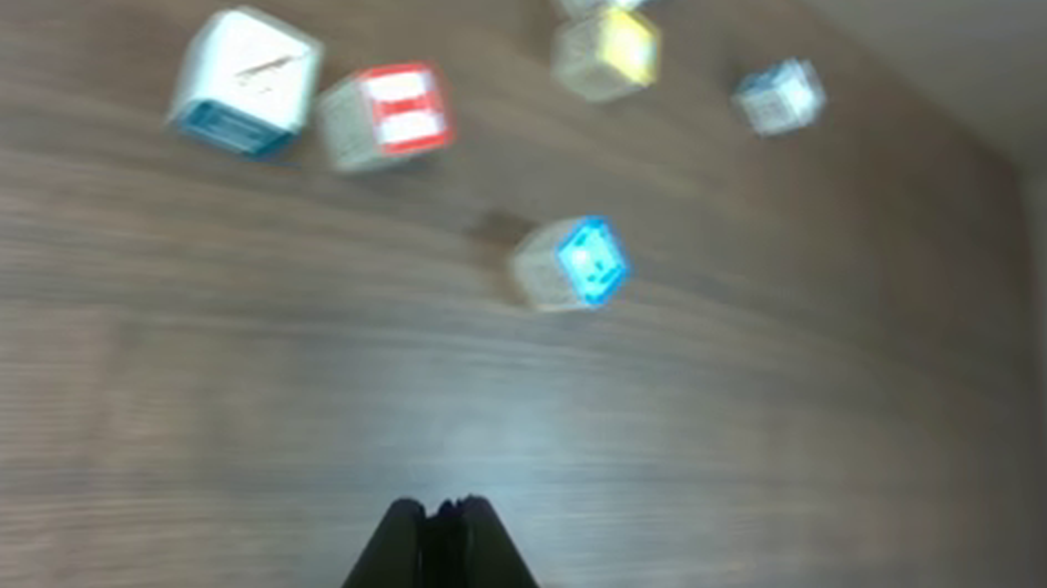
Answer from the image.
**How far does the camera sit from the white cube located at (x=238, y=109), in centimeters? Answer in a sentence.**
The camera is 21.3cm from the white cube located at (x=238, y=109).

**Can I get the width of the red-lettered cube located at (x=387, y=125), in centimeters? Answer in a sentence.**
I'd say 3.2cm.

**Quick question, how long is the red-lettered cube located at (x=387, y=125), in centimeters? Tell me briefly.**
around 4.6cm

**For the log: distance between the white cube located at (x=238, y=109) and the red-lettered cube located at (x=387, y=125), in centimeters? Tell me briefly.**
Looks like 5.3cm.

